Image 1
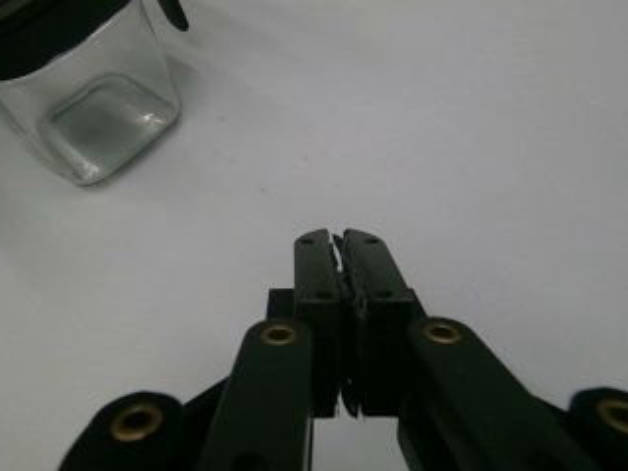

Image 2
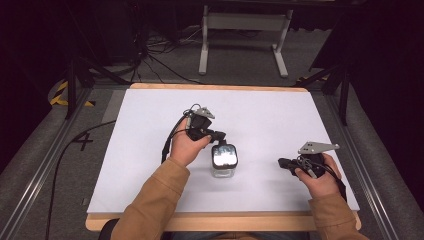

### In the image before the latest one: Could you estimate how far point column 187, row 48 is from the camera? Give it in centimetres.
25.4

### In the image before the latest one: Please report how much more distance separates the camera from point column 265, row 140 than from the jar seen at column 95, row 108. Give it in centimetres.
3.0

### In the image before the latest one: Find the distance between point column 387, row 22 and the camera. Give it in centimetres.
25.7

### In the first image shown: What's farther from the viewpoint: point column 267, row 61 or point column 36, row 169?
point column 267, row 61

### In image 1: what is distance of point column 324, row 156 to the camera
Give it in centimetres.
20.8

